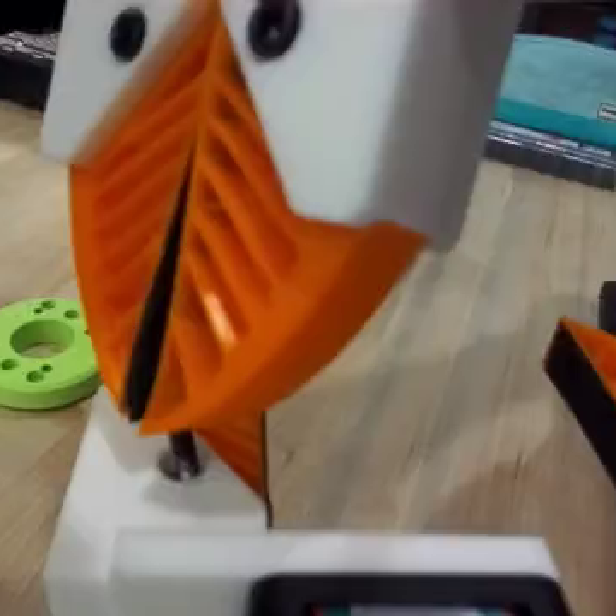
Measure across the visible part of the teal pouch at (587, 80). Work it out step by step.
Real size ≈ 10.8 cm
Edges: (573, 139), (596, 46)
Apparent size = sqrt((596 - 573)^2 + (139 - 46)^2) = 96 px
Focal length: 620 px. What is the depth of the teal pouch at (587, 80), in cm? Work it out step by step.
Distance from the camera = focal length * real size / apparent size = 620 * 10.8 / 96 = 69.8 cm
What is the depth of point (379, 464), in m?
0.37
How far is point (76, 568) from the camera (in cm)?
9.0
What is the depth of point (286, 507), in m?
0.34
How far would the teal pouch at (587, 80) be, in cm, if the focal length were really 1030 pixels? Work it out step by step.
Distance from the camera = focal length * real size / apparent size = 1030 * 10.8 / 96 = 115.9 cm
